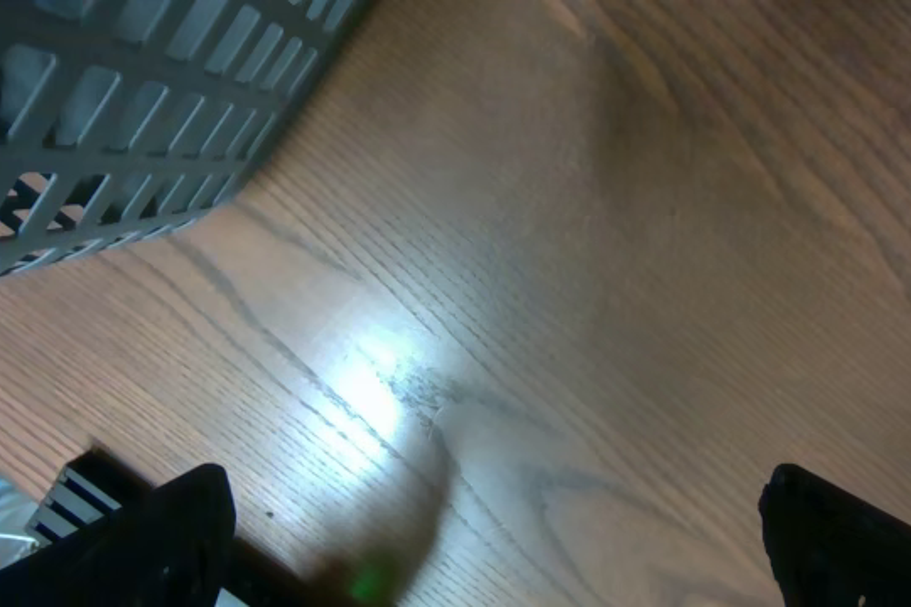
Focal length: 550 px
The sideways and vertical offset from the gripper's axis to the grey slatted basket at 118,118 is 116 mm to the left and 50 mm up.
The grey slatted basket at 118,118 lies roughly 165 mm from the fingertips.
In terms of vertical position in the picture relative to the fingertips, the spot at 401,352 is further up.
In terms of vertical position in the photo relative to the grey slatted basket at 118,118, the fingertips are further down.
